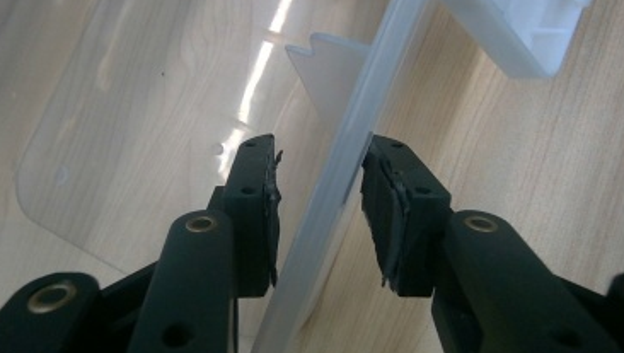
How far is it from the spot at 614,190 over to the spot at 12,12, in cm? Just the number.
31.6
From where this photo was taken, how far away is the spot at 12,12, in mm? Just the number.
209
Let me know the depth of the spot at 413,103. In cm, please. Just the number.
16.3
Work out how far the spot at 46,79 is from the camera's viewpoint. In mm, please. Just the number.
197
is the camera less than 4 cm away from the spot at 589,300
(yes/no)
no
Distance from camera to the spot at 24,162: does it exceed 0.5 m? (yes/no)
no
